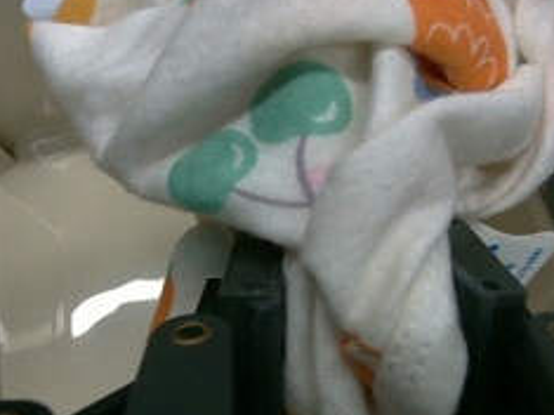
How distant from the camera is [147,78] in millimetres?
83

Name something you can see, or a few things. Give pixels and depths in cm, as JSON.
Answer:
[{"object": "cloth", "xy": [338, 109], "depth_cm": 8.0}]

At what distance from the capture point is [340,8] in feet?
0.245

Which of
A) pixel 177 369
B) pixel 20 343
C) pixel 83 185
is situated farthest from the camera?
pixel 83 185

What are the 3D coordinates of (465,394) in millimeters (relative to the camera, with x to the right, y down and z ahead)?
(28, 28, 75)

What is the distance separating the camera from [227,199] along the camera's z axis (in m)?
0.083

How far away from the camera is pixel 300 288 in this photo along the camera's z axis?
82 millimetres

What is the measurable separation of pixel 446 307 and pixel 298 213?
0.026 metres

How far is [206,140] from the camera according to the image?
8.5 cm

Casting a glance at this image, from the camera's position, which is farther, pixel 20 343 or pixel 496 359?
pixel 20 343

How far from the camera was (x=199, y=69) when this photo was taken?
0.257ft

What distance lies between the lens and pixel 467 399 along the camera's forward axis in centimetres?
7.5

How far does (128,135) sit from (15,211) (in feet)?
0.507

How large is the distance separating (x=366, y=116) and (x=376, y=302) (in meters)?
0.029

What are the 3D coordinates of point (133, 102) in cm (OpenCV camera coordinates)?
(-2.3, -1.7, 8.4)

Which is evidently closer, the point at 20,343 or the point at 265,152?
the point at 265,152

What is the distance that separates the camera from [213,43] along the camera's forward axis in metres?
0.077

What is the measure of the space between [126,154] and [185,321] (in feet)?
0.102
